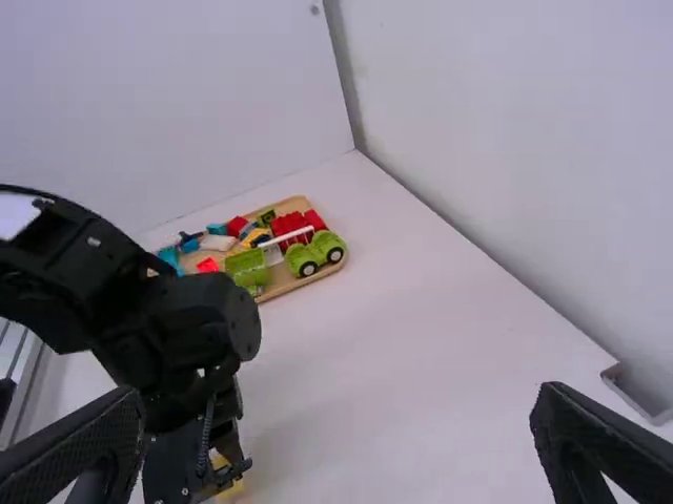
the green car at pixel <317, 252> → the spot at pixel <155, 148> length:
43.8 cm
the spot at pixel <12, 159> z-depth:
75.2 cm
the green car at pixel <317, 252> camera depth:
64.8 cm
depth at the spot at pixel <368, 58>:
77.9 cm
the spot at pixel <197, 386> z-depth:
32.8 cm
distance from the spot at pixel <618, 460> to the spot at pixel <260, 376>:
49.0 cm
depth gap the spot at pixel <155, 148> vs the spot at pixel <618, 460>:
76.3 cm
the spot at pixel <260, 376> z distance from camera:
52.0 cm
